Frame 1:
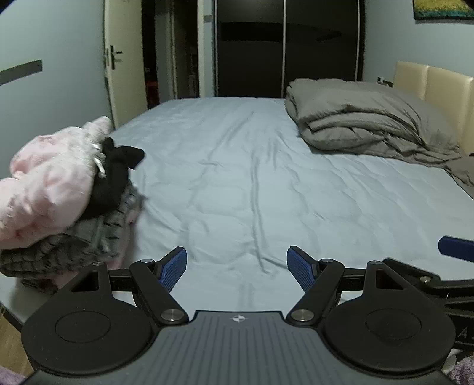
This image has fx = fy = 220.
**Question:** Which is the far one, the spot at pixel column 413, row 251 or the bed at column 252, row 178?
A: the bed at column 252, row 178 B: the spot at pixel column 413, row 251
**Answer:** A: the bed at column 252, row 178

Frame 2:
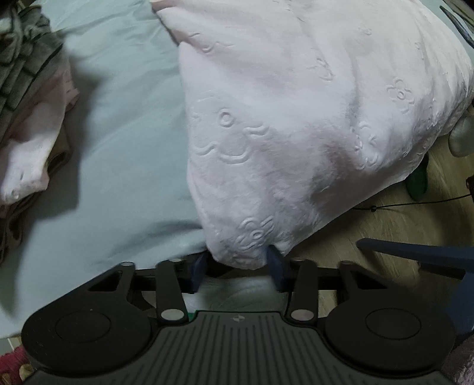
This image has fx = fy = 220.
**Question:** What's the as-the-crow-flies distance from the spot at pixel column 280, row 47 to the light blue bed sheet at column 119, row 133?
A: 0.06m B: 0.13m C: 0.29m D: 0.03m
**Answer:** B: 0.13m

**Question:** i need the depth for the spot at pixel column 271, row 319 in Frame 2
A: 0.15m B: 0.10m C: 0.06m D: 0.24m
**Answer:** C: 0.06m

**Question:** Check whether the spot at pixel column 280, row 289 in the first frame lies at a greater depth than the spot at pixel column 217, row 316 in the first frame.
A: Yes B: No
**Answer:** A: Yes

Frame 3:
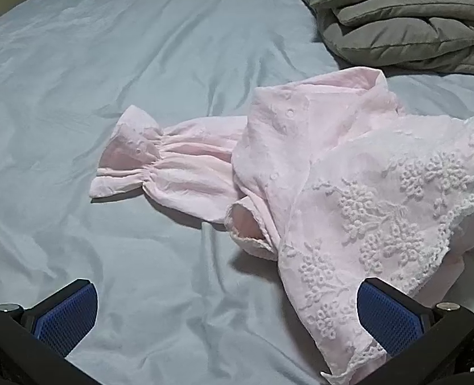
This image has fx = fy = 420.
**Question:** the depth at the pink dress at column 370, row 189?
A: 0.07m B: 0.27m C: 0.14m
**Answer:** B: 0.27m

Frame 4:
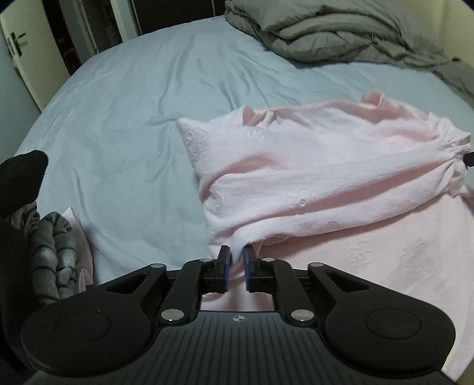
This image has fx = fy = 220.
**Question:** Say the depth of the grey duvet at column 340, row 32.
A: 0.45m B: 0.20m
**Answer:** A: 0.45m

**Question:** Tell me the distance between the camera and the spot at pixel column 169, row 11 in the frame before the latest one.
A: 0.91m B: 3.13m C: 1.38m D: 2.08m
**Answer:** A: 0.91m

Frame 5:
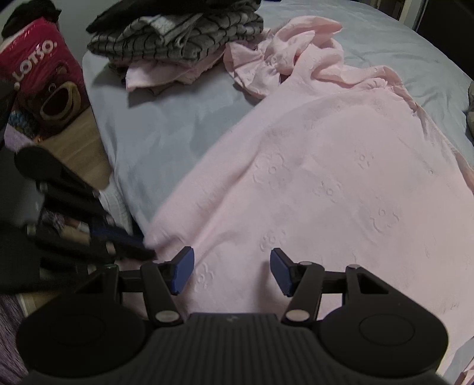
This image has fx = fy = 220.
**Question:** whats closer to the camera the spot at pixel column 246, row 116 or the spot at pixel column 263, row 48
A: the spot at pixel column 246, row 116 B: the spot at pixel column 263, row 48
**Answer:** A: the spot at pixel column 246, row 116

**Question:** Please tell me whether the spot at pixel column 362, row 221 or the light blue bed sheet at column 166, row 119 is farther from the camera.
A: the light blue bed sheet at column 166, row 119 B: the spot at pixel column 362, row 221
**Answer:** A: the light blue bed sheet at column 166, row 119

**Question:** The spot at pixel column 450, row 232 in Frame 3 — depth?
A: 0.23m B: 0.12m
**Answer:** A: 0.23m

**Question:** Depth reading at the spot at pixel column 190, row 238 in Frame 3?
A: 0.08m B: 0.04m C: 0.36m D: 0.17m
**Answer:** C: 0.36m

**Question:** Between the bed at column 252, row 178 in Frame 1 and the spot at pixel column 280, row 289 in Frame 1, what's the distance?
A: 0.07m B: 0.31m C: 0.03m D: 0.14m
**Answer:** B: 0.31m

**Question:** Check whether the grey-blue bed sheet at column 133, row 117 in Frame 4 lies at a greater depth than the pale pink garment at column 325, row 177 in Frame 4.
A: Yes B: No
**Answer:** A: Yes

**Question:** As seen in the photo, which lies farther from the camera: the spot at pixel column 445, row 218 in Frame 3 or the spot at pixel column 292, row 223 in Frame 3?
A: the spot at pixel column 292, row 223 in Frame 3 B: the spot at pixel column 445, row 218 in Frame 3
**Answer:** A: the spot at pixel column 292, row 223 in Frame 3

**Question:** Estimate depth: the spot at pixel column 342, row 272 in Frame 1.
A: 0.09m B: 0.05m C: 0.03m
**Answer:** A: 0.09m

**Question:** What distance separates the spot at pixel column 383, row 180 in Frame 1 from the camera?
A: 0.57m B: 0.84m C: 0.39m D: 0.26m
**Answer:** A: 0.57m

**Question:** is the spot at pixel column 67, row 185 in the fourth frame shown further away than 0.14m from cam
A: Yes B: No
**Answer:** A: Yes

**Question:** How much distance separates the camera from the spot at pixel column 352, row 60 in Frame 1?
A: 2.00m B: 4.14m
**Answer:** A: 2.00m

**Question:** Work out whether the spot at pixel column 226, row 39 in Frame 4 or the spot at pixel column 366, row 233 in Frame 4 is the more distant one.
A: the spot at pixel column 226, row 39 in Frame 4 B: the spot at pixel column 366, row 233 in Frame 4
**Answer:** A: the spot at pixel column 226, row 39 in Frame 4

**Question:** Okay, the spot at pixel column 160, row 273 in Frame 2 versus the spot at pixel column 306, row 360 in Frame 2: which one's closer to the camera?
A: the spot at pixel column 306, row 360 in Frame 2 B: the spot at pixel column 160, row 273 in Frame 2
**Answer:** A: the spot at pixel column 306, row 360 in Frame 2

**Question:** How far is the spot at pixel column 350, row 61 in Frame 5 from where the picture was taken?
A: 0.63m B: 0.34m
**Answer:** B: 0.34m

